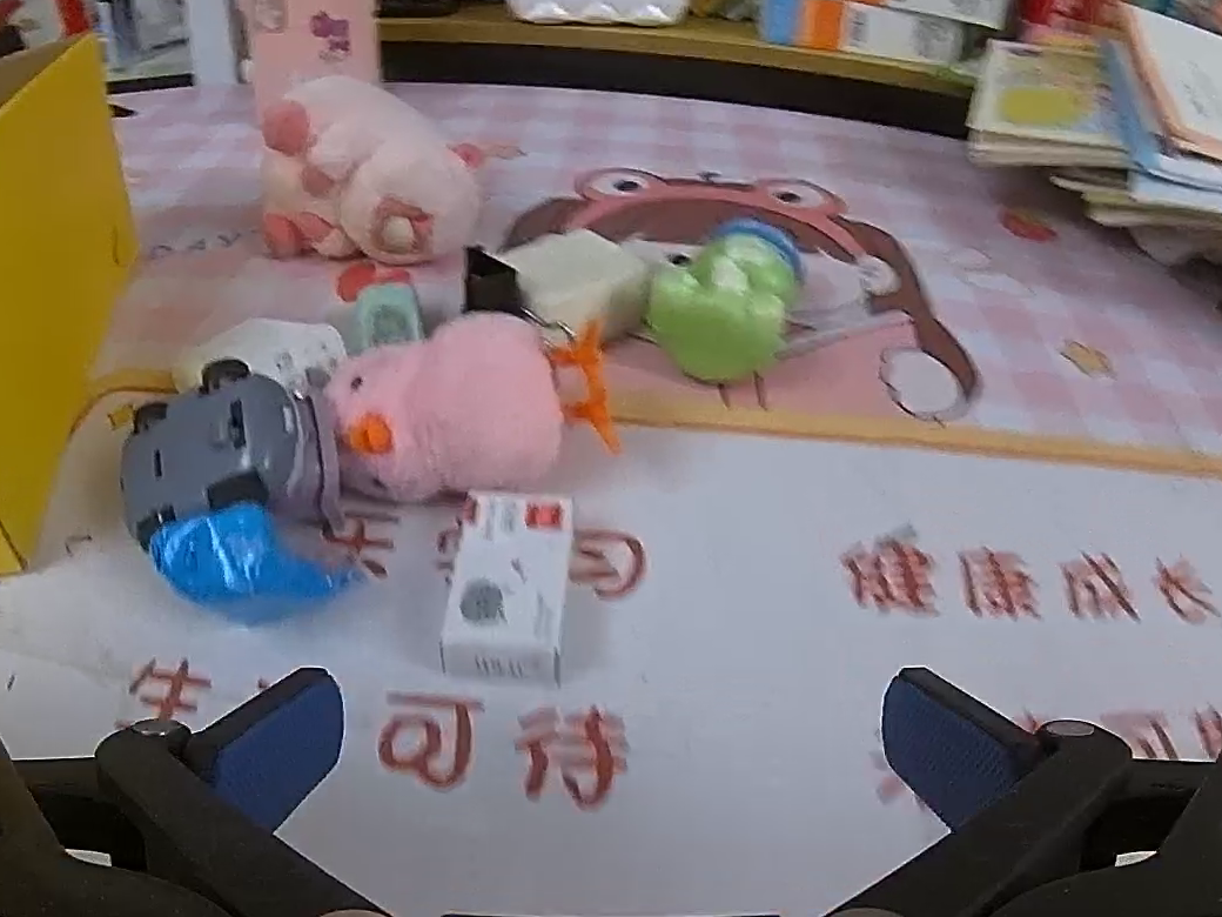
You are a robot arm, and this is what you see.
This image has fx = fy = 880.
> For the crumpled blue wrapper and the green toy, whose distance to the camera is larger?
The green toy, I'd say.
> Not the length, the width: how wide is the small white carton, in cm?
That'd be about 3.2 centimetres.
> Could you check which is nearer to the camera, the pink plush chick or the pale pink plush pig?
It's the pink plush chick.
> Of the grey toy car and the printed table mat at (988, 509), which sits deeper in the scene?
It would be the printed table mat.
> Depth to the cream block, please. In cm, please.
Roughly 32.4 centimetres.
